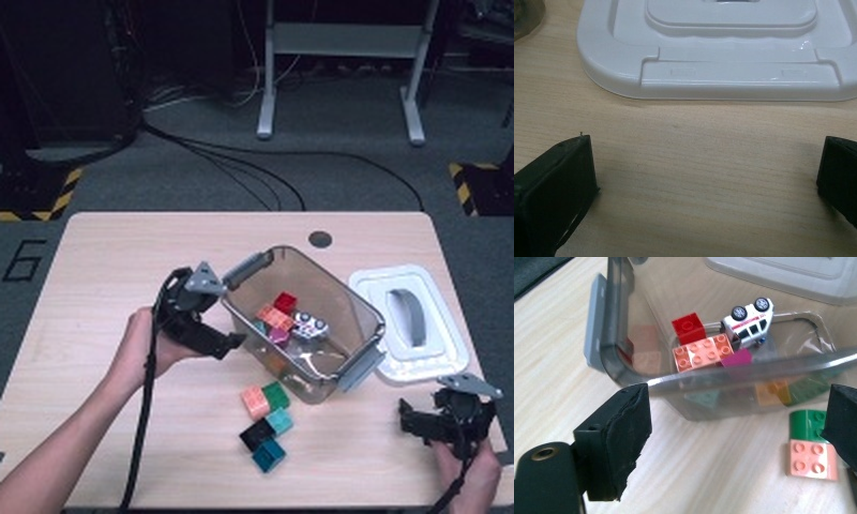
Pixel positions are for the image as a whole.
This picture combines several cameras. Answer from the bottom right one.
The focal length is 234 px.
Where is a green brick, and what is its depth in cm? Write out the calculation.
Location: (807, 420)
Edge pixels: (808, 409), (808, 440)
Size in the image = 440 − 409 = 31 px
Real size ≈ 3.0 cm
Distance = focal length × real size / size in the image = 234 × 3.0 / 31 = 22.6 cm
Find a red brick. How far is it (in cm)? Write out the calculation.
Location: (689, 327)
Edge pixels: (677, 334), (701, 324)
Size in the image = √((701 − 677)² + (334 − 324)²) = 26 px
Real size ≈ 3.2 cm
Distance = focal length × real size / size in the image = 234 × 3.2 / 26 = 28.8 cm
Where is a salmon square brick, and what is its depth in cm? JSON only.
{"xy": [811, 459], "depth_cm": 21.1}
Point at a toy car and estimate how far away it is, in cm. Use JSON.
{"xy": [749, 320], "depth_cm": 25.2}
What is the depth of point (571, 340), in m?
0.307
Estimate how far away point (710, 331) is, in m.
0.294
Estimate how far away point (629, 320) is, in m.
0.168
